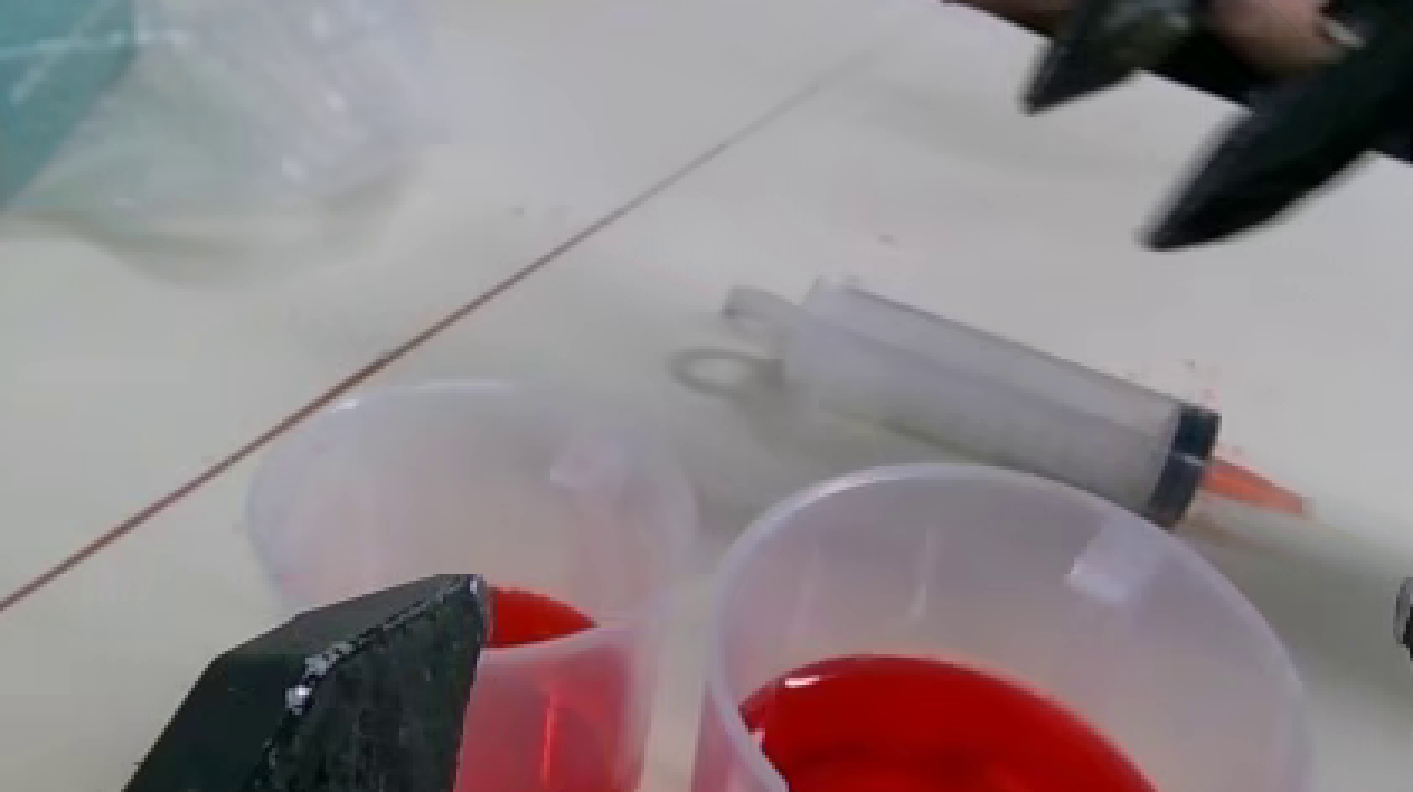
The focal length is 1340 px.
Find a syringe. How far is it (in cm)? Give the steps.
Location: (995, 401)
Edges: (725, 309), (1304, 504)
Apparent size = sqrt((1304 - 725)^2 + (504 - 309)^2) = 611 px
Actual size ≈ 19.8 cm
Distance = focal length * actual size / apparent size = 1340 * 19.8 / 611 = 43.4 cm
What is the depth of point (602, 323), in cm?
42.8
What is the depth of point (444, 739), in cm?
9.2
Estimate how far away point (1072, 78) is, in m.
0.340
